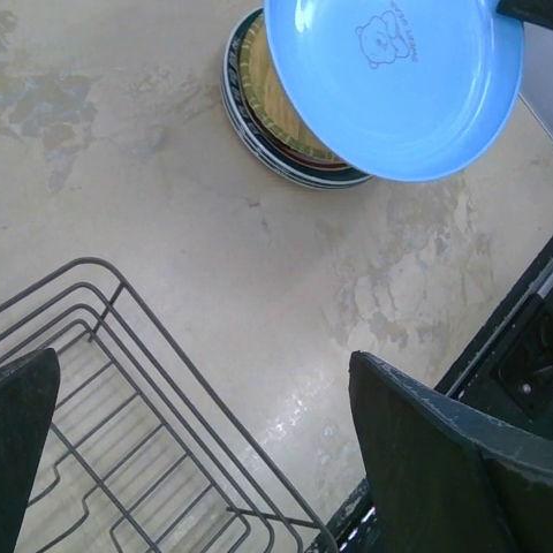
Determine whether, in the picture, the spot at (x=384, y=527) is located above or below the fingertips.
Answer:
The spot at (x=384, y=527) appears below the fingertips in the picture.
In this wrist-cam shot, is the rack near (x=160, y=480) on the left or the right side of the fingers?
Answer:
Pretty sure it's left.
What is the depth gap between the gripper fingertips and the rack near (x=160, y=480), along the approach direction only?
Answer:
Roughly 0.057 m ahead of the tips.
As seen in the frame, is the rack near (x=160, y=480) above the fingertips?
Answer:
No.
